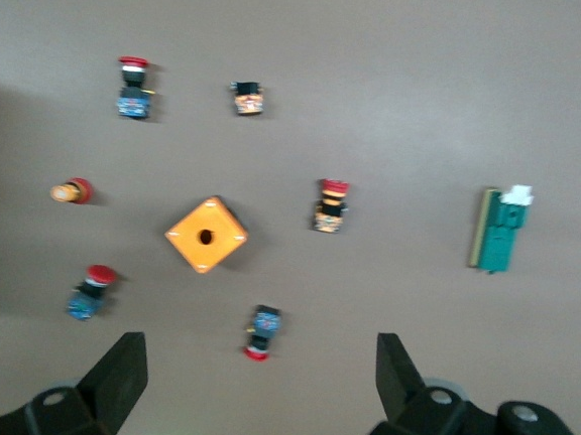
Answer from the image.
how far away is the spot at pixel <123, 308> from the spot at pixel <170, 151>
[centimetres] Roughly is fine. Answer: 25
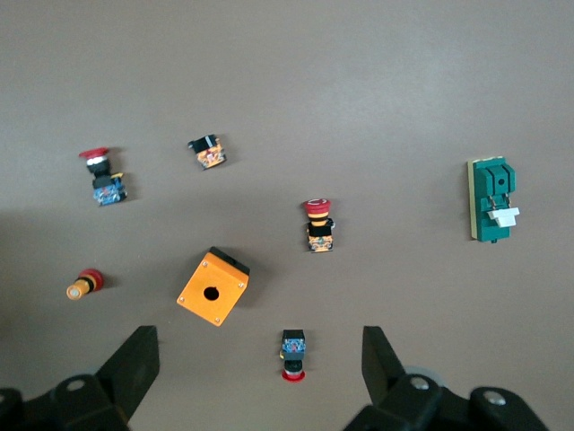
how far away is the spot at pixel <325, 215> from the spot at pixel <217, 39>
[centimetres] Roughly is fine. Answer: 28
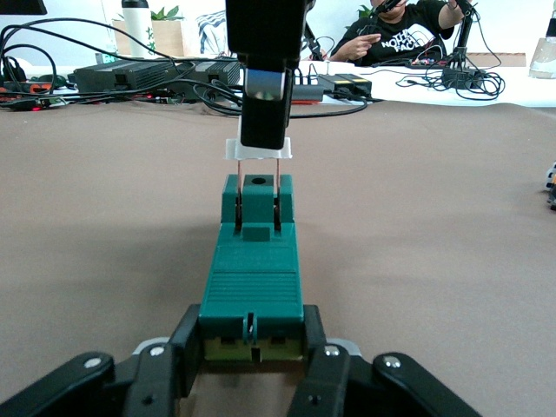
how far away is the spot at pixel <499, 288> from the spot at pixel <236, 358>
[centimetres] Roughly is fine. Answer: 15
